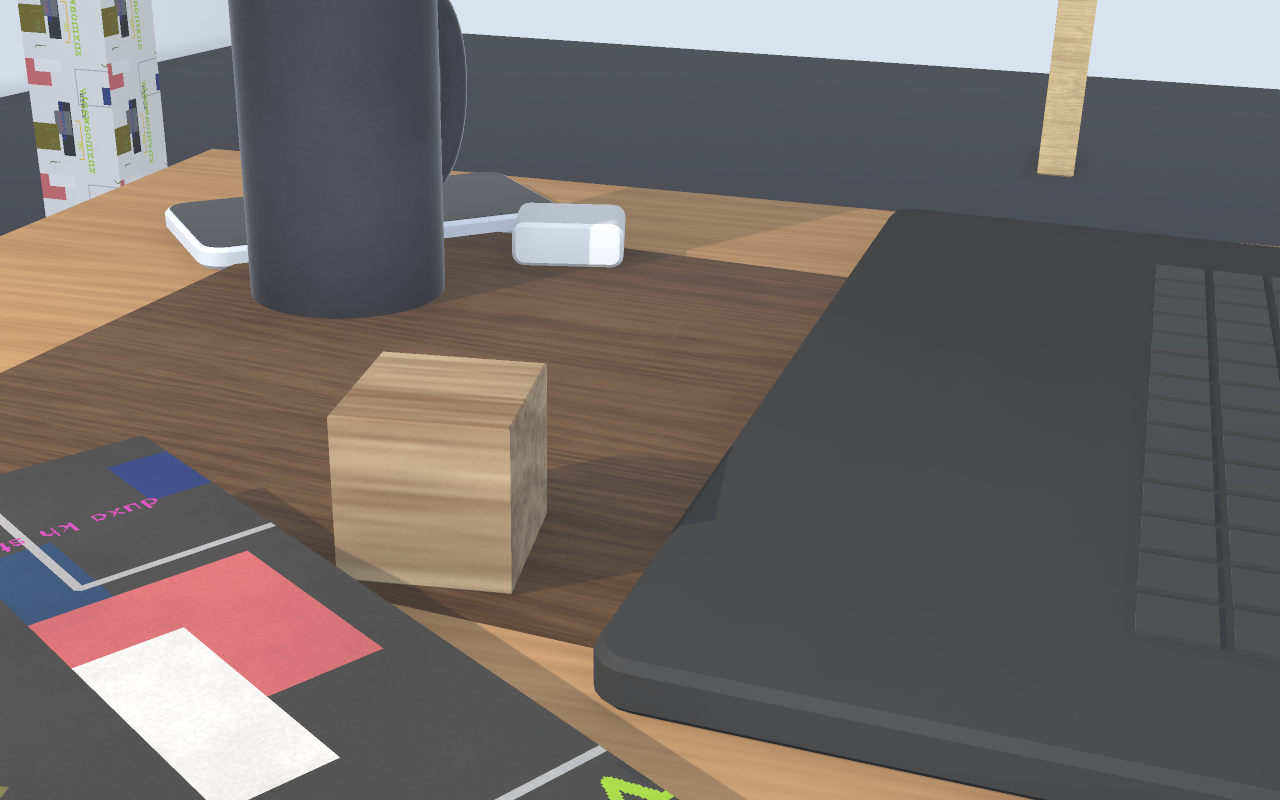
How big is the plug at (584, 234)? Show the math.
Physical span ≈ 4.0 cm
Endpoints: (512, 233), (624, 236)
Span in pixels = √((624 − 512)² + (236 − 233)²) = 112 px
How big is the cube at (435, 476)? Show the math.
Physical span ≈ 5.3 cm
Endpoints: (428, 586), (444, 356)
Span in pixels = √((444 − 428)² + (586 − 356)²) = 231 px
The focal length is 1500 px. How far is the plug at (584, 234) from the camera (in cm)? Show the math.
Depth = focal length × physical span / span in pixels = 1500 × 4.0 / 112 = 53.6 cm
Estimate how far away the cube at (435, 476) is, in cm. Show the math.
Depth = focal length × physical span / span in pixels = 1500 × 5.3 / 231 = 34.4 cm
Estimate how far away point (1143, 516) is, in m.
0.345
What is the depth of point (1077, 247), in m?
0.549
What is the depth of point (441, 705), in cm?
25.3
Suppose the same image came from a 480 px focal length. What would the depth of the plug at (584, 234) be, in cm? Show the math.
Depth = focal length × physical span / span in pixels = 480 × 4.0 / 112 = 17.1 cm
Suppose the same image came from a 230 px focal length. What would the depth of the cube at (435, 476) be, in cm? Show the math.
Depth = focal length × physical span / span in pixels = 230 × 5.3 / 231 = 5.3 cm
